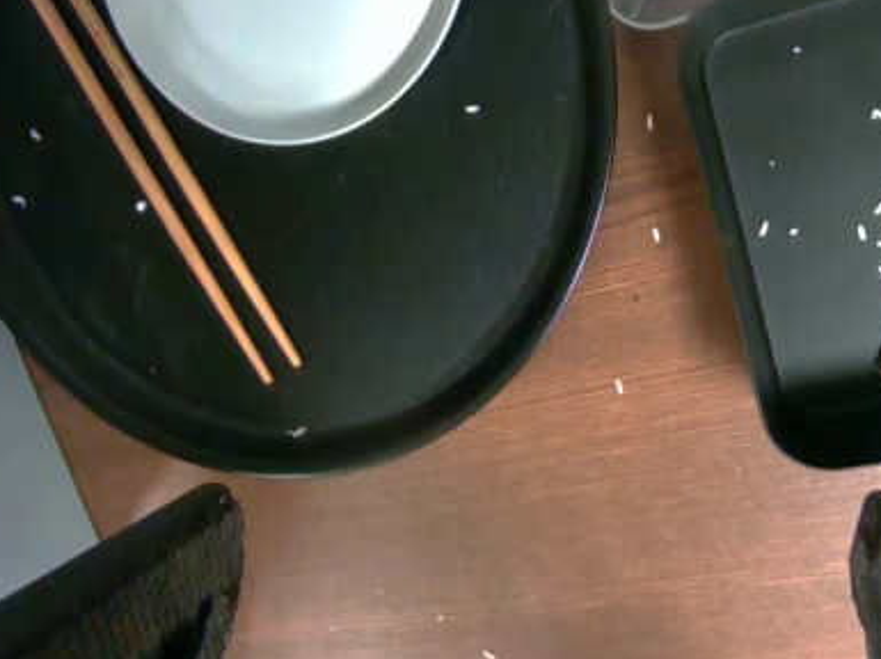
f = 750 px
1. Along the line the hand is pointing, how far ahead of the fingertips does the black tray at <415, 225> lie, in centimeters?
about 25.2 cm
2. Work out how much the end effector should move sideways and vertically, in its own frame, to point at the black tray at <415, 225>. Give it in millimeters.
left: 62 mm / down: 61 mm
